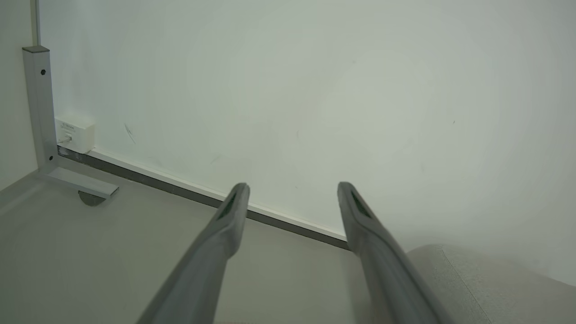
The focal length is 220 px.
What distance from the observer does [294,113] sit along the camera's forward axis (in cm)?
59.3

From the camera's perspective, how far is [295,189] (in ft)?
2.34

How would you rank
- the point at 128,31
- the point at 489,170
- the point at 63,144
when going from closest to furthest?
1. the point at 128,31
2. the point at 63,144
3. the point at 489,170

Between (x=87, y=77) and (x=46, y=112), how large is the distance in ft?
0.46

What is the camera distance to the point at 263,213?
748 mm

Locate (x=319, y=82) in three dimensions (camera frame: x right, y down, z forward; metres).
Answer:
(0.084, -0.186, 0.554)

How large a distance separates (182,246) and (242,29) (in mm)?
566

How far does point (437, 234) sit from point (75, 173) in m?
1.17

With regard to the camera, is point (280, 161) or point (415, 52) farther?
point (280, 161)

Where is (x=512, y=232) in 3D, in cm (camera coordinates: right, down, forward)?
(91.2, 30.9, 83.4)

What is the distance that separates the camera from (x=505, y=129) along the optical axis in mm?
619

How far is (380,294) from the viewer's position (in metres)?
0.06

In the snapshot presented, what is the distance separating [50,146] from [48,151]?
1.5cm

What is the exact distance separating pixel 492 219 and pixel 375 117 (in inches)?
26.13

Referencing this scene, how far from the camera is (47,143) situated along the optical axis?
1.559ft

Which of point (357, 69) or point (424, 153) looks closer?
point (357, 69)

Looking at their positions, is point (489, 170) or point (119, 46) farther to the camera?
point (489, 170)

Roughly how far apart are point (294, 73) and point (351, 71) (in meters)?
0.14

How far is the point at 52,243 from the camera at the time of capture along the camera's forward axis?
456 mm

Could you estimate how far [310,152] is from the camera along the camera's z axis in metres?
0.65

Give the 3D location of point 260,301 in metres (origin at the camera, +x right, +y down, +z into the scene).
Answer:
(-0.063, 0.368, 0.552)

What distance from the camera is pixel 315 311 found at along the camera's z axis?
0.59 meters

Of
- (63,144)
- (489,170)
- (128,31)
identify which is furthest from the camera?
(489,170)
